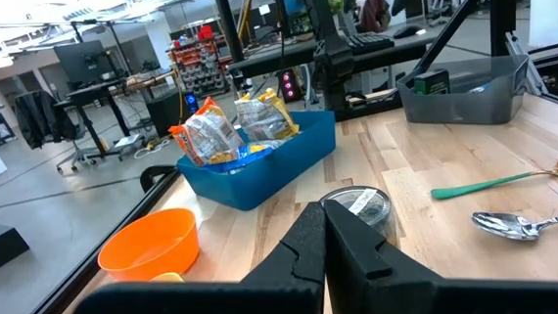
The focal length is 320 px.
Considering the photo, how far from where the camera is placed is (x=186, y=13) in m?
4.657

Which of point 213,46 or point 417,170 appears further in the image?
point 213,46

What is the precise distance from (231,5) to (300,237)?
1400 mm

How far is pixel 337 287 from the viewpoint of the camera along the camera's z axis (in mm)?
80

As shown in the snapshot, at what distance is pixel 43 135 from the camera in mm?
3690

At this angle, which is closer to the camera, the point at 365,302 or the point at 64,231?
the point at 365,302

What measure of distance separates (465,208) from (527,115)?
28.4 centimetres

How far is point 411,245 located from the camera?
1.047ft

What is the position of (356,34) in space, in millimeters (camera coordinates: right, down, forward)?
(302, -473, 1214)

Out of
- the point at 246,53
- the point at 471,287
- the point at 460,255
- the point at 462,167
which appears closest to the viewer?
the point at 471,287

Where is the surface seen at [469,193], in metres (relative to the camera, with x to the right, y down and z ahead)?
(0.228, 0.043, 0.368)

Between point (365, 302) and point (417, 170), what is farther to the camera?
point (417, 170)

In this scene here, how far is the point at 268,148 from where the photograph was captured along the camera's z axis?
48.5 centimetres

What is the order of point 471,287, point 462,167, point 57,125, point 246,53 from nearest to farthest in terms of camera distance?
point 471,287 < point 462,167 < point 246,53 < point 57,125

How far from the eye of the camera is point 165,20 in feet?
15.302

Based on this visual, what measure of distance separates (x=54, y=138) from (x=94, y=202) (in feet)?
3.726

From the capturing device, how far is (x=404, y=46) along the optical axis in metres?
1.102

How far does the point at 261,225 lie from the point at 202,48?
4576 mm

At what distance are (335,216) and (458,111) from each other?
537 millimetres

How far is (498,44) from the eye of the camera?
0.636m

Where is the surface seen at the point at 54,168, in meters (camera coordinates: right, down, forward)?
(-3.291, 0.173, 4.741)

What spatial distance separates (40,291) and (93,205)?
1169 mm

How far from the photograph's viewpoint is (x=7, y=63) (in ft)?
15.218
